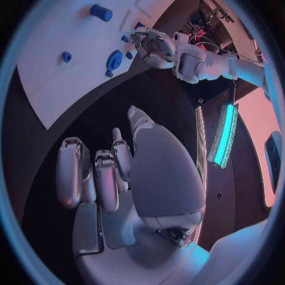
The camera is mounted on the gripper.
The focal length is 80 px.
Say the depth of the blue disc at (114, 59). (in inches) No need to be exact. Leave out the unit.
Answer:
7
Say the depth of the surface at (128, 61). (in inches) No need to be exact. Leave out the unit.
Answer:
11
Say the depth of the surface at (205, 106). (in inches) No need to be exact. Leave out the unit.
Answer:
69
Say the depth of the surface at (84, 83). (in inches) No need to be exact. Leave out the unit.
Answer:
7
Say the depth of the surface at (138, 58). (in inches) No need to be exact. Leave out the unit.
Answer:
13
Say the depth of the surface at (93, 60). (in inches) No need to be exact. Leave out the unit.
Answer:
5
